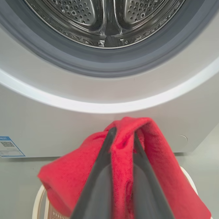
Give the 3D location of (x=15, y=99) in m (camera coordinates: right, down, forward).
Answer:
(-0.169, -0.018, 0.305)

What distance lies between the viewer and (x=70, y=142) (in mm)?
421

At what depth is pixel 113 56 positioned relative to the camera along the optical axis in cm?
27.6

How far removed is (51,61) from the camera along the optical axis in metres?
0.268

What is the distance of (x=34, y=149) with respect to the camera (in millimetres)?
448

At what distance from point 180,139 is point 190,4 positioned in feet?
1.065

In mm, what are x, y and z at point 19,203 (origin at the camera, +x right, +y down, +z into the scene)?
(-218, 228, 409)

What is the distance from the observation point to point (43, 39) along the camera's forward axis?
0.246 m

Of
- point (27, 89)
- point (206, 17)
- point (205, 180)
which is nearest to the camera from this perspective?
point (206, 17)

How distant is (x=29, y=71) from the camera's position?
0.931ft

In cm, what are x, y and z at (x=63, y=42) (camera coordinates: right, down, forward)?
(-7.5, -11.0, 27.1)

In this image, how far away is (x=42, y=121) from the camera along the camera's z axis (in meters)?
0.356

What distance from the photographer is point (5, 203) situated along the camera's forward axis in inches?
16.04

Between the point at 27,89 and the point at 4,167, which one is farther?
the point at 4,167

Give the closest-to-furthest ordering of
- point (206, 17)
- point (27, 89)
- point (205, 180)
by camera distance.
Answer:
1. point (206, 17)
2. point (27, 89)
3. point (205, 180)

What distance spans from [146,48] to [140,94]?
9.2 centimetres

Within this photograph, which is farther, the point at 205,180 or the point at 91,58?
the point at 205,180

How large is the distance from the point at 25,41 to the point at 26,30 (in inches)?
0.63

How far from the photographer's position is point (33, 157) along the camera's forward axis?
486 millimetres

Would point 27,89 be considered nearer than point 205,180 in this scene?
Yes

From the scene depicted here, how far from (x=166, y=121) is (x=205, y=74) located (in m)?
0.135

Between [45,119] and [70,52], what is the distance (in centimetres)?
15.8

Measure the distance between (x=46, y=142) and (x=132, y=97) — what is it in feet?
0.810
